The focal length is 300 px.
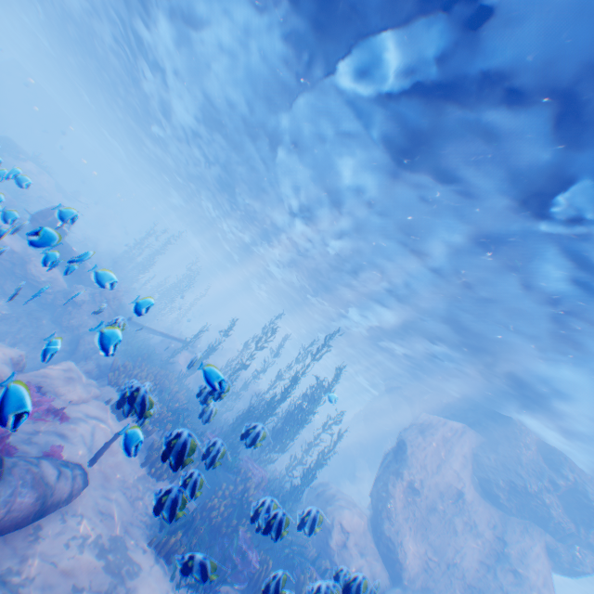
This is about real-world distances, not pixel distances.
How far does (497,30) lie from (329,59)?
4.80m

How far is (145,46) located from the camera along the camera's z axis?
1684cm

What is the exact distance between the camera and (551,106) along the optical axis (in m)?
6.23

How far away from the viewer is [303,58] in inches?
386

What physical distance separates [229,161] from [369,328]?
51.7 feet

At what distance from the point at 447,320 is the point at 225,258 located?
38626 mm

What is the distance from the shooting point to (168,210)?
53.8 metres

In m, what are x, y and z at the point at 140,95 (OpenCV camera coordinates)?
(-11.97, -15.45, 22.73)

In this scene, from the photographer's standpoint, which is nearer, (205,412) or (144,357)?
(205,412)

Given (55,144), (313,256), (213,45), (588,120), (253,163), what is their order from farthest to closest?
(55,144)
(313,256)
(253,163)
(213,45)
(588,120)

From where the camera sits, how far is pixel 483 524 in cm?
1447

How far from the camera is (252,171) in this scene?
60.2 ft

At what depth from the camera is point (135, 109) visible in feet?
85.7

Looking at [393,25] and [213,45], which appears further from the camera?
[213,45]

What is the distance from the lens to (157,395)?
1345 cm

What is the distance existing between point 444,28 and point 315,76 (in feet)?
14.9

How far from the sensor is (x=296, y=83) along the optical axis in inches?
425

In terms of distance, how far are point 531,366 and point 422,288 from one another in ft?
17.9

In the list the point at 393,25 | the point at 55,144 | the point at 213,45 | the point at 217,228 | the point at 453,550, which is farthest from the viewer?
the point at 55,144

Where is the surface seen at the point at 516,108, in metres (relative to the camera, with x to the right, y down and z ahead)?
(4.94, -4.25, 6.68)

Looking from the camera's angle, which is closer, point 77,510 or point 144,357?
point 77,510

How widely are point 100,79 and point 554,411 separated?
41238 millimetres

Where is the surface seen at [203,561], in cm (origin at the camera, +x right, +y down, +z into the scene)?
(-133, 378, 425)
